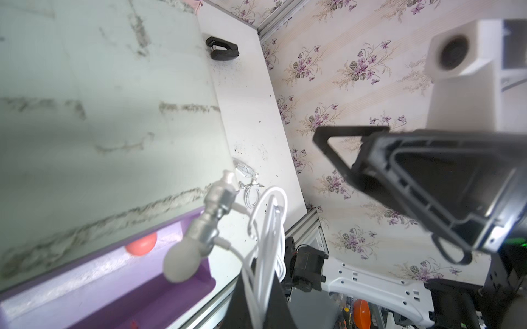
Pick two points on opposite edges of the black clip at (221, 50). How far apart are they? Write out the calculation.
Physical size: about 5.9 cm
Edge pixels: (218, 60), (225, 40)
Apparent size = sqrt((225 - 218)^2 + (60 - 40)^2) = 21 px
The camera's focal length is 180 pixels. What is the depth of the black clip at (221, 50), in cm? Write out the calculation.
Depth = focal length * physical size / apparent size = 180 * 5.9 / 21 = 50.6 cm
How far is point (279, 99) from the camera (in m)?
0.815
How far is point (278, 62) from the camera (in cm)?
78.9
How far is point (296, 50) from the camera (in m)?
0.734
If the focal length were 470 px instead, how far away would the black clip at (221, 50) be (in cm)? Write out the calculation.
Depth = focal length * physical size / apparent size = 470 * 5.9 / 21 = 132.0 cm
